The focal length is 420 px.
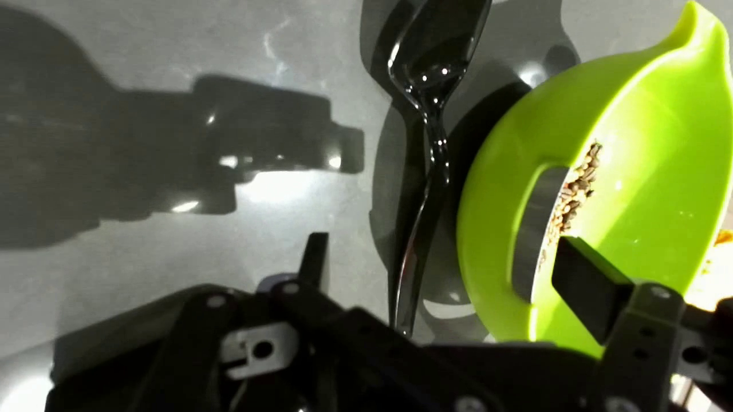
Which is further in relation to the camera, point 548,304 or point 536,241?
point 548,304

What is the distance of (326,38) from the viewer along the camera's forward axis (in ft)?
0.627

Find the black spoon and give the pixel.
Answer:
(433, 114)

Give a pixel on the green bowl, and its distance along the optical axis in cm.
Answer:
(493, 182), 19.0 cm

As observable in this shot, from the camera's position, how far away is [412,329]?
27.9 centimetres

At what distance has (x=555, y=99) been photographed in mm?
186

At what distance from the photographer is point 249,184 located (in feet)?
0.637

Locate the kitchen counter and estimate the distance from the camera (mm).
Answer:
[321,51], 192 mm

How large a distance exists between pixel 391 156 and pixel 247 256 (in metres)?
0.092

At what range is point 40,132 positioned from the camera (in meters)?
0.149

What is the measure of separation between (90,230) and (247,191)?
0.063 metres

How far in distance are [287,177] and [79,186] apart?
3.27 inches

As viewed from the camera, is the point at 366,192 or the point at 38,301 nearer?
the point at 38,301

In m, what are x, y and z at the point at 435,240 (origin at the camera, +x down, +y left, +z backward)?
(0.021, -0.044, -0.268)

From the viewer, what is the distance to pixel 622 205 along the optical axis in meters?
0.301

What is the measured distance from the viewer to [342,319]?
0.094m

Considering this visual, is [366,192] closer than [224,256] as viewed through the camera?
No

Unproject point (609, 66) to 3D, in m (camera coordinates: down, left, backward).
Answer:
(-0.063, -0.108, -0.188)

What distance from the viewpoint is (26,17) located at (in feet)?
0.452

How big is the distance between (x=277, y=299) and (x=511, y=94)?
0.212m
